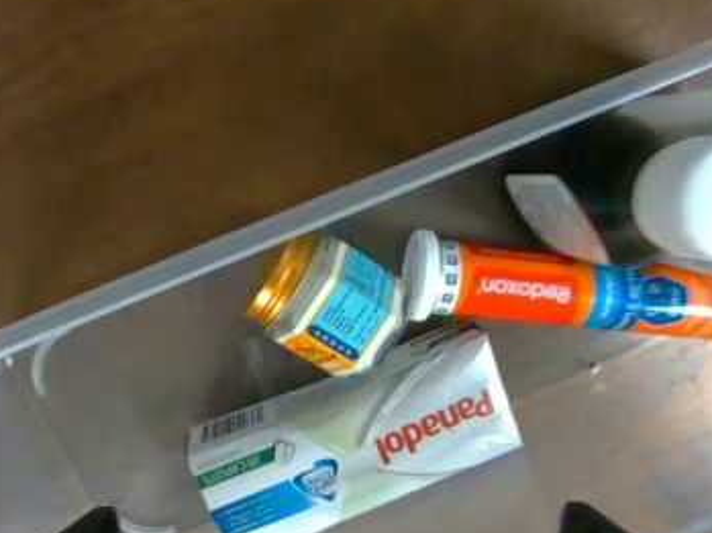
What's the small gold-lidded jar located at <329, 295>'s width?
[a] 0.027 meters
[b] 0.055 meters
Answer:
b
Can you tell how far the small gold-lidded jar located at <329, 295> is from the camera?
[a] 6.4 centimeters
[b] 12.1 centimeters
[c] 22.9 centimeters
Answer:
c
